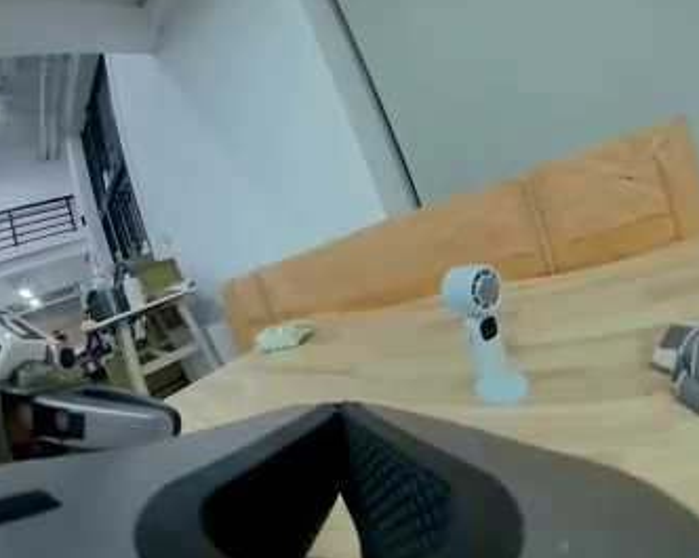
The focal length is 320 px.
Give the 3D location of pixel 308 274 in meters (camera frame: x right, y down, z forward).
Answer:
(-0.159, -0.015, 1.228)

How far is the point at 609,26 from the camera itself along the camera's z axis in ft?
1.884

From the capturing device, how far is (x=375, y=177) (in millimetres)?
1020

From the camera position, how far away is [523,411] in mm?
281

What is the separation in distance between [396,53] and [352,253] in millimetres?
744

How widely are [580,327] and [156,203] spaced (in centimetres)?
249.3

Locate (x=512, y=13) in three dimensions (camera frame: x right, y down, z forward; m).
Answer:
(0.500, -0.792, 0.718)

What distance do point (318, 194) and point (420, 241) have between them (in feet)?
1.482

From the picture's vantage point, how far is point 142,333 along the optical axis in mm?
2218

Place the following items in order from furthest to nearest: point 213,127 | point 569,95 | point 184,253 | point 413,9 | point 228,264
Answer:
1. point 184,253
2. point 228,264
3. point 213,127
4. point 413,9
5. point 569,95

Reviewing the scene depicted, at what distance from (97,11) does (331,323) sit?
2.365m

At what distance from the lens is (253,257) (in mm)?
1516

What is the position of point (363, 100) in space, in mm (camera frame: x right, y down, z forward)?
(51, -647, 1053)

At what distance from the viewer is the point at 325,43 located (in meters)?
0.964

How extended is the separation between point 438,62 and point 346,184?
0.529m

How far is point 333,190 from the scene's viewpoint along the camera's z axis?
43.87 inches

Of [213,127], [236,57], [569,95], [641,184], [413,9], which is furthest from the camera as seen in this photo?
[213,127]

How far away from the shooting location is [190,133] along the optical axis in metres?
1.593

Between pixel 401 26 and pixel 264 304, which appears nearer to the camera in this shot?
pixel 401 26

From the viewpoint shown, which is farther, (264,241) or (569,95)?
(264,241)

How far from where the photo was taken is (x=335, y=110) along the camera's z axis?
1008mm

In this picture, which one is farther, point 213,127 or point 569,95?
point 213,127

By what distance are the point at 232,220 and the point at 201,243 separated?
40.6 centimetres
